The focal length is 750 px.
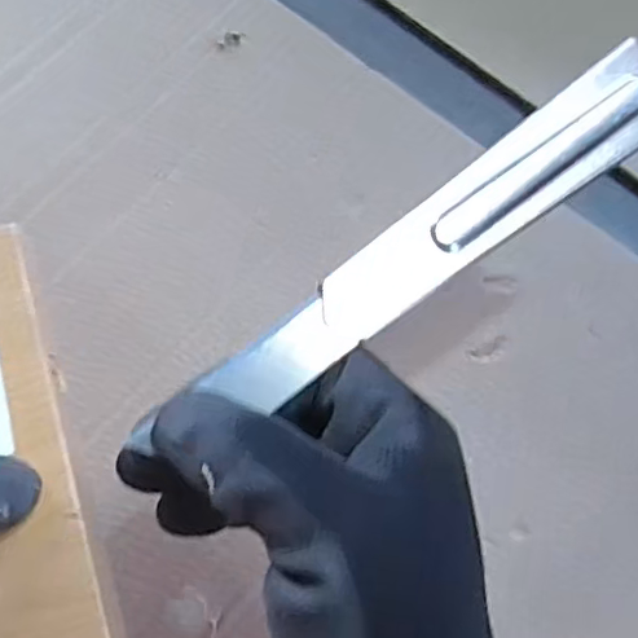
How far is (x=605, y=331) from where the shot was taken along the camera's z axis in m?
0.32

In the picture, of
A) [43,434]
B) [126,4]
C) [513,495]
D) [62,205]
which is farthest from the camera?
[126,4]

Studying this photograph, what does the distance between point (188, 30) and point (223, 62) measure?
27 mm

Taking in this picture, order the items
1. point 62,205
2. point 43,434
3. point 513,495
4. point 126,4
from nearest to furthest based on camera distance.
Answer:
point 43,434 → point 513,495 → point 62,205 → point 126,4

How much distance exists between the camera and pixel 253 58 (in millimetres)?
373

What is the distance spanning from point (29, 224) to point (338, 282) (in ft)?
0.63

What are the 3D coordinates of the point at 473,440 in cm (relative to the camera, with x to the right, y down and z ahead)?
(6.4, 5.1, 31.1)

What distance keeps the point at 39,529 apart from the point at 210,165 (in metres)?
0.21

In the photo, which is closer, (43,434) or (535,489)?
(43,434)

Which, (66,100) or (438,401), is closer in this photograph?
(438,401)

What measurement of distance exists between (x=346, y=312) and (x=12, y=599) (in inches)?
4.45

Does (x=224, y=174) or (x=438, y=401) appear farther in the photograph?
(x=224, y=174)

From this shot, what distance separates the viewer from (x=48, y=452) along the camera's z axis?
203 millimetres

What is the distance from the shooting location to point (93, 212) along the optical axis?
0.35 meters

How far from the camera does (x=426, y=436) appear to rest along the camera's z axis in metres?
0.20

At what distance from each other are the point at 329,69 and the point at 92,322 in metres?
0.17

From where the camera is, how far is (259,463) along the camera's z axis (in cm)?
16.8

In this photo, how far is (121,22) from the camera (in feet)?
1.25

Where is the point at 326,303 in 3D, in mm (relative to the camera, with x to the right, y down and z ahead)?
(2, -4, 210)

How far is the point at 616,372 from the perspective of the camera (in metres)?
0.32

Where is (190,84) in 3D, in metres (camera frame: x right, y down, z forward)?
(-0.063, -0.116, 0.371)

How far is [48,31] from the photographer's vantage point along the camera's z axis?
381 millimetres

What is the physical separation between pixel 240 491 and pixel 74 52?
0.29 m
